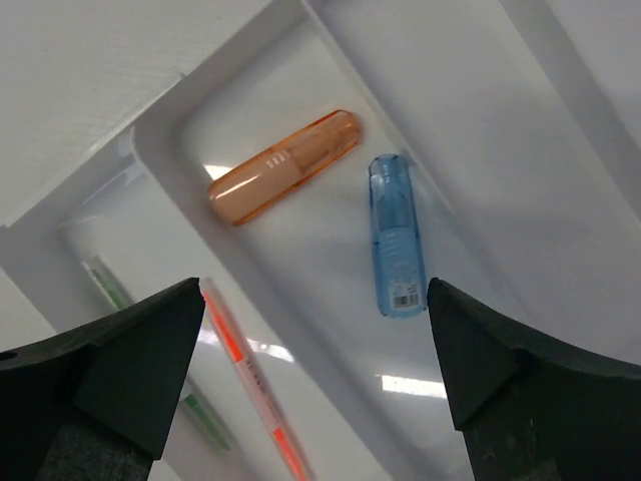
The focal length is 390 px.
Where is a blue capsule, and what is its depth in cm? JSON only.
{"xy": [396, 235], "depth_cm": 20.5}
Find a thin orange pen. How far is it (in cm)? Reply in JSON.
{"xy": [251, 381], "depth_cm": 23.6}
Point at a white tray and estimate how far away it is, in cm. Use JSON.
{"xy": [151, 150], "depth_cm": 19.6}
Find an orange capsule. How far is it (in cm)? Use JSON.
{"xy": [285, 166], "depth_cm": 20.1}
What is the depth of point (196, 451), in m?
0.228
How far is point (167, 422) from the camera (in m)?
0.118
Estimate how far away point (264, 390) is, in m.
0.238
